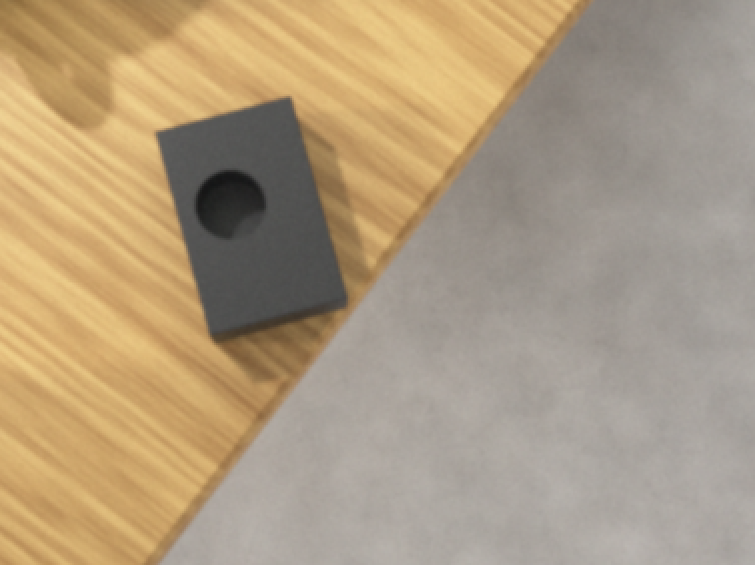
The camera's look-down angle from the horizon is 80°.
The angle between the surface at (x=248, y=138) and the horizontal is 0°.
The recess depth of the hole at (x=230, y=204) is 1.6 centimeters.
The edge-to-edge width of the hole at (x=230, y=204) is 2.1 centimeters.
